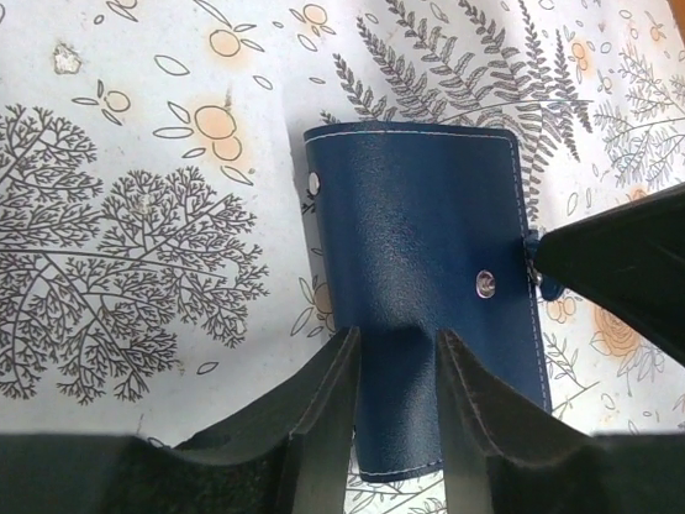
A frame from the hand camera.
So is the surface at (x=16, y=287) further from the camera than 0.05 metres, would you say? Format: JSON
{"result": true}

